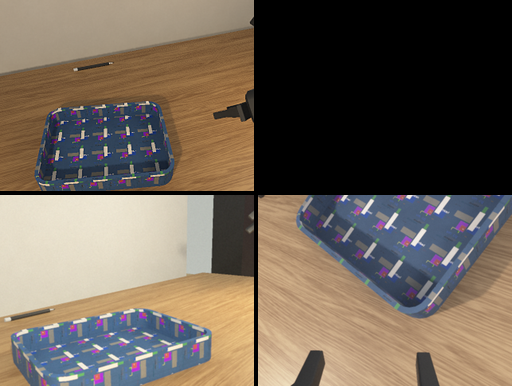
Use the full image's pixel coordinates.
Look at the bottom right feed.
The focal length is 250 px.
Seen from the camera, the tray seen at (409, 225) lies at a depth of 39 cm.
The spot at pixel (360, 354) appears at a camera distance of 37 cm.
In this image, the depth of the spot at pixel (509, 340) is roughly 30 cm.
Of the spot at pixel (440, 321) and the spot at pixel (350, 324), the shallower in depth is the spot at pixel (440, 321).
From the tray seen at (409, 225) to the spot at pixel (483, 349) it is 21 cm.
